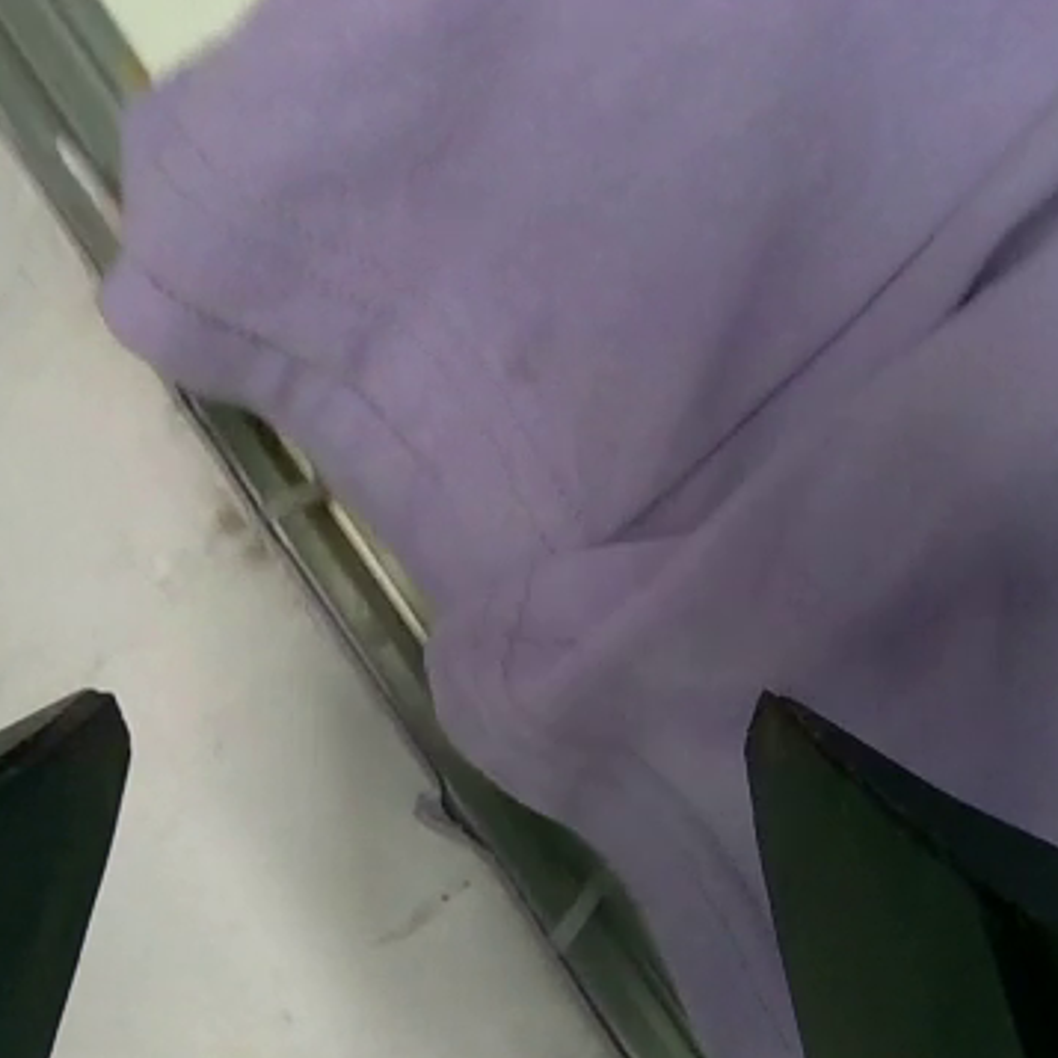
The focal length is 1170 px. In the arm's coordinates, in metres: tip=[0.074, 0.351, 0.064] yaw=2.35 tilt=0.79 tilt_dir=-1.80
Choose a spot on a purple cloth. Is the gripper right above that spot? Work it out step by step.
Purple cloth: at (854, 288)
Where the gripper would land: (577, 640)
Gap right in the image ≈ 0.039 m
Gap up in the image ≈ 0.055 m
Image right, in the arm's axes = (cos(yaw), sin(yaw)) = (cos(2.35), sin(2.35)) = (-0.703, 0.711)
Image up, in the arm's axes = (-sin(yaw), cos(yaw)) = (-0.711, -0.703)
Move = gap right × image right + gap up × image up = 0.039 × (-0.703, 0.711) + 0.055 × (-0.711, -0.703) = (-0.067, -0.011) m
Target = tip + move = (0.074, 0.351) + (-0.067, -0.011) = (0.007, 0.340) m
Length of the move = √((-0.067)² + (-0.011)²) = 0.068 m
Lined up (within 0.02 m)? 0.068 ≥ 0.02, so no
